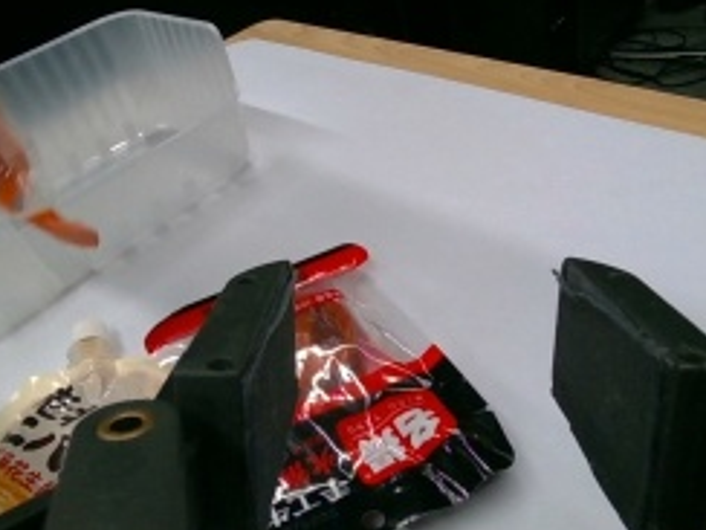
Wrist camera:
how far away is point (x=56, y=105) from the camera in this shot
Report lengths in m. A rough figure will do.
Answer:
Looks like 0.45 m.
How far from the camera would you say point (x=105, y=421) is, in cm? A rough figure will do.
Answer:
7 cm.
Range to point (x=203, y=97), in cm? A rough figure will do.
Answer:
The camera is 45 cm from point (x=203, y=97).
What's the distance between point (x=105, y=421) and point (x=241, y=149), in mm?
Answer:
Roughly 372 mm in a straight line.
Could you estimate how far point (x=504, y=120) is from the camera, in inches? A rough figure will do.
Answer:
16 in, roughly.
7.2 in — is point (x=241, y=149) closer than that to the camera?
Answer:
No
